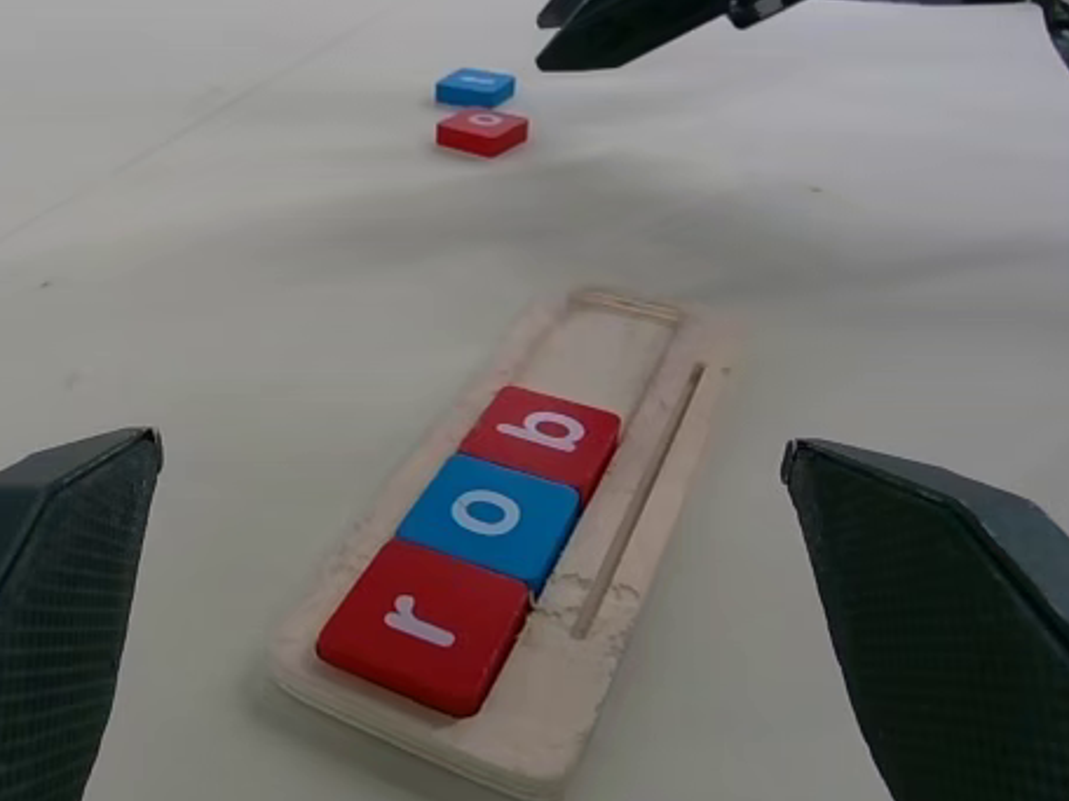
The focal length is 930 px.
**Question:** Does the blue tile at (491, 516) have a width larger than 0.8 inches? Yes or no?
**Answer:** Yes.

**Question:** Compare the depth of the blue tile at (491, 516) and the long pale wooden tray; which is closer to the camera?
**Answer:** The blue tile.

**Question:** Not the pixel distance, the real one: how far is the long pale wooden tray at (648, 359) from the blue tile at (491, 516)? Measure in inches.
**Answer:** 3.6 inches.

